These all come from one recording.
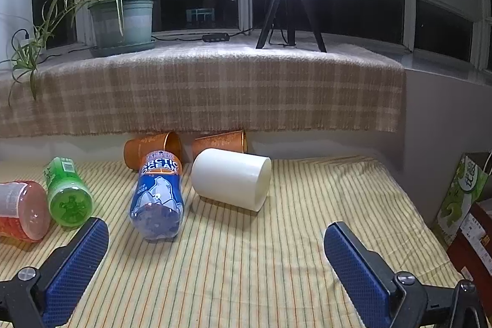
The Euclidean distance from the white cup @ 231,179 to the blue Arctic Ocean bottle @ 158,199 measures 9.9 centimeters.
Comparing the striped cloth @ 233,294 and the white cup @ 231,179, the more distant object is the white cup.
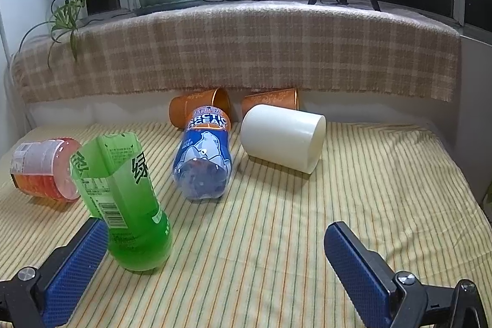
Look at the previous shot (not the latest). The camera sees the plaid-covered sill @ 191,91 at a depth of 42.1 centimeters.
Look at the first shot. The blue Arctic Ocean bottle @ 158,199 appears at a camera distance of 28.8 centimeters.
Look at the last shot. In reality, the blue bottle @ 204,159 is 5.9 centimeters wide.
